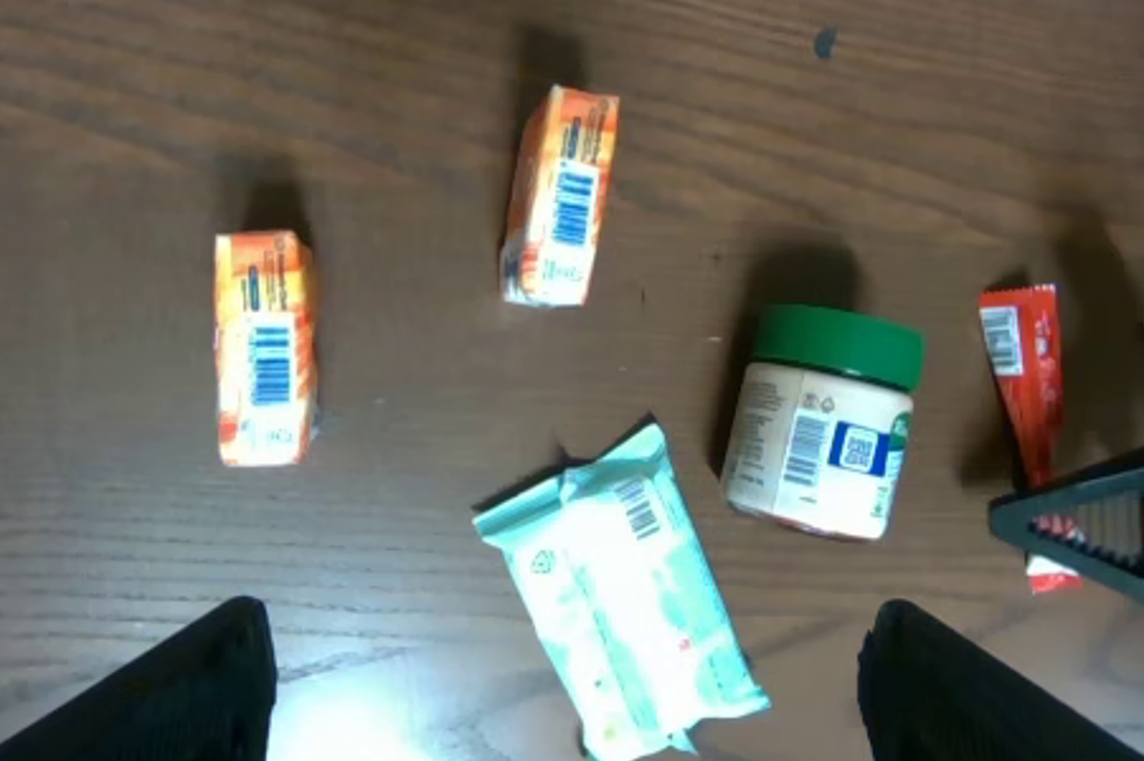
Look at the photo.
**Were this image turned on its side counterclockwise, would the red packet @ <1015, 310> be shown below or above the green-lidded jar @ <835, 369>?
[A] below [B] above**
B

**If columns are counted from the image's left edge, is the red packet @ <1015, 310>'s column number minus the green-lidded jar @ <835, 369>'s negative or positive?
[A] negative [B] positive**
B

